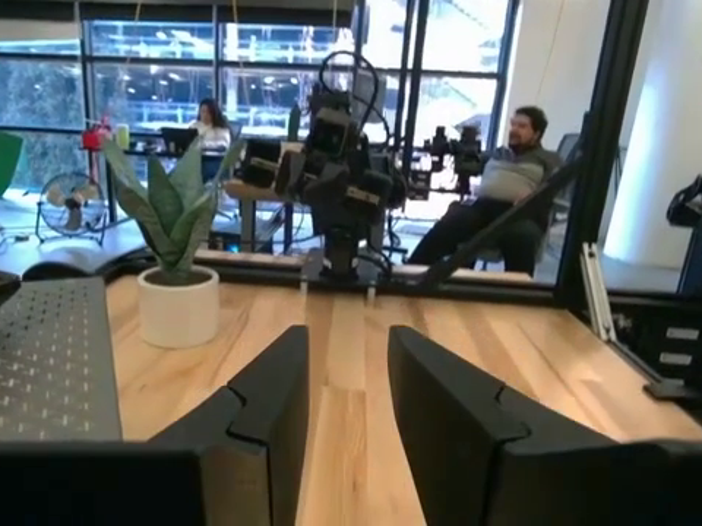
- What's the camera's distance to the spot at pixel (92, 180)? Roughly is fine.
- about 4.4m
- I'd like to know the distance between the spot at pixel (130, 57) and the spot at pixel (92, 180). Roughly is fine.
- about 1.3m
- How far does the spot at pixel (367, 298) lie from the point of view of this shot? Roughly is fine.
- about 0.8m
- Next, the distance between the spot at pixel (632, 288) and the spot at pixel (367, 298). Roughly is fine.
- about 0.5m
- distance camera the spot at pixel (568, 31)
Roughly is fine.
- about 4.0m
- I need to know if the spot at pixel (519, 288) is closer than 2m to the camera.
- yes
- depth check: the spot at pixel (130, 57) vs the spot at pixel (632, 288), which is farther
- the spot at pixel (130, 57)
